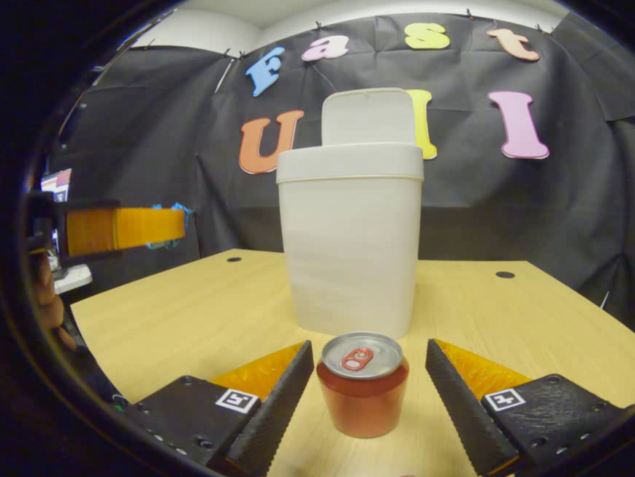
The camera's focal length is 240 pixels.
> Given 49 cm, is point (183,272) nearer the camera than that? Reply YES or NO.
NO
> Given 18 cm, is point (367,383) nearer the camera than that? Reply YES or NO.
YES
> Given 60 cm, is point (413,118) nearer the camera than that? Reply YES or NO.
YES
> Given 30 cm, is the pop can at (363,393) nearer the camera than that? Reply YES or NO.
YES
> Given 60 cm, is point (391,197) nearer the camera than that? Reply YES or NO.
YES
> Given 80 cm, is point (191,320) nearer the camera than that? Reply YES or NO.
YES
